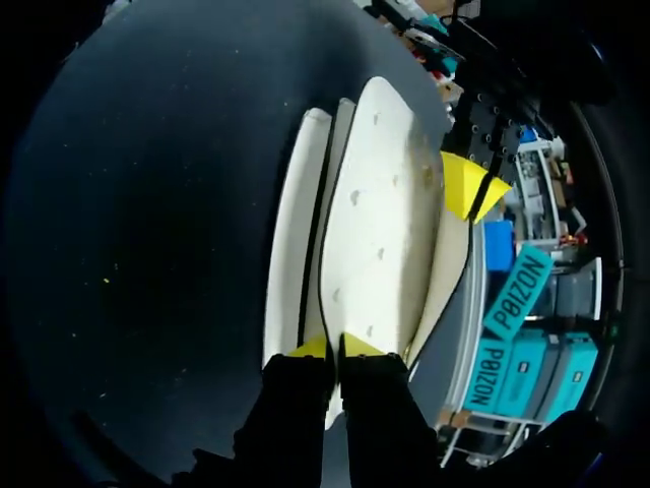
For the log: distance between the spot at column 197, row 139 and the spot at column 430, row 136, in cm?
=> 38.4 centimetres
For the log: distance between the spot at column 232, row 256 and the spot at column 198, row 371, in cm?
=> 7.5 centimetres
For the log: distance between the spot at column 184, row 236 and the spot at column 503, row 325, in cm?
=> 90.9 centimetres
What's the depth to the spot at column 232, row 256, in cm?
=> 11.7 centimetres
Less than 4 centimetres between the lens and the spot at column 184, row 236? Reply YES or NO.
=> NO
